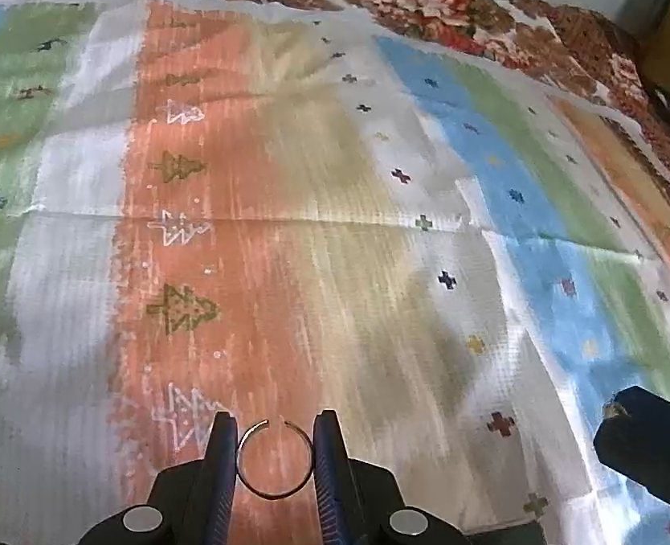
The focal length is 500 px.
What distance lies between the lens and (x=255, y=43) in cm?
52.5

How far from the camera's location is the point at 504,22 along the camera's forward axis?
893mm

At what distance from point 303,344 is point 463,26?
78.9 centimetres

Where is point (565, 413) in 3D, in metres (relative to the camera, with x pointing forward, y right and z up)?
(0.310, 0.164, -0.094)

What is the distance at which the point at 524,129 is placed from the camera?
24.56 inches

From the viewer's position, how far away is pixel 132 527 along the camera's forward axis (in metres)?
0.069

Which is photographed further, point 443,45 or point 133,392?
point 443,45

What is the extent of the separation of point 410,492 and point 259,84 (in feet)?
1.295

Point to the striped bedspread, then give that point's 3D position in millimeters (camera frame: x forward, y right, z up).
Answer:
(346,229), at (361, 9, 31)

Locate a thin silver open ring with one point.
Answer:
(274, 492)

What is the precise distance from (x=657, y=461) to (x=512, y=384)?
0.199 meters

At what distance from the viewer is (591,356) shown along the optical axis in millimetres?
372

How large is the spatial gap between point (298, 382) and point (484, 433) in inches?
4.78

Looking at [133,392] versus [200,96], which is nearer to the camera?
[133,392]

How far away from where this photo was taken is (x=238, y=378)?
25.7 cm

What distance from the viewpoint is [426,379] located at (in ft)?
0.978

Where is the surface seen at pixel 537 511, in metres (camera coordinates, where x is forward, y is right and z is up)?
(0.250, 0.123, -0.136)

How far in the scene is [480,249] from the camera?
396 millimetres

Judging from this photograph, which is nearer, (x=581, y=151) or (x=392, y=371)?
(x=392, y=371)
